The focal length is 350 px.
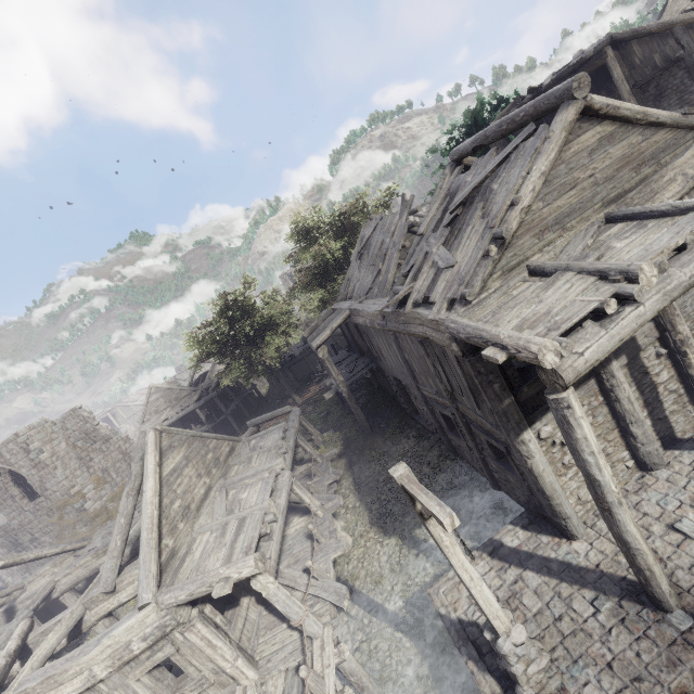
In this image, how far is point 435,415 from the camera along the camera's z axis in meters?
12.5

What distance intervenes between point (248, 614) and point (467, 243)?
38.1 feet

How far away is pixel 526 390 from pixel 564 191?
176 inches

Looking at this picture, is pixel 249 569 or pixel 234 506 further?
pixel 234 506

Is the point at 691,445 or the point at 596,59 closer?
the point at 691,445

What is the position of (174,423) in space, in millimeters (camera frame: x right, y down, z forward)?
(-18458, 8158, 37031)

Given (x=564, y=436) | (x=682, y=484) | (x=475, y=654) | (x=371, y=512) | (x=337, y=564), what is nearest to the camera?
(x=564, y=436)

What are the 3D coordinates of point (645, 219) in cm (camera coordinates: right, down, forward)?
(613, -261, 712)

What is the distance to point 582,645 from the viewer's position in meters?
6.27

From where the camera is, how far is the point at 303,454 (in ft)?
62.5

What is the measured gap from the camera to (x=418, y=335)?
31.3ft

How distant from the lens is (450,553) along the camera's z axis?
5.66 metres

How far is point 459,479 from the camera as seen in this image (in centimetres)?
1295

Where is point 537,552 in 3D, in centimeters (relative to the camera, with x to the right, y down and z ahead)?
(450, 486, 820)

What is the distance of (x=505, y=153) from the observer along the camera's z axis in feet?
27.1

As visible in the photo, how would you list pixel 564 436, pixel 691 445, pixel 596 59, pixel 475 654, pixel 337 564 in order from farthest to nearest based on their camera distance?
pixel 596 59
pixel 337 564
pixel 691 445
pixel 475 654
pixel 564 436

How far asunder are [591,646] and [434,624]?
435 centimetres

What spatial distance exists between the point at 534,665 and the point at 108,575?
37.6 ft

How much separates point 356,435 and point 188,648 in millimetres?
10845

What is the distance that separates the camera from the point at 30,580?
1758 cm

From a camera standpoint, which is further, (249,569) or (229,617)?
(229,617)

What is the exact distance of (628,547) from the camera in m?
5.84

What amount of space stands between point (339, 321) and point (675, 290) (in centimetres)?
1203
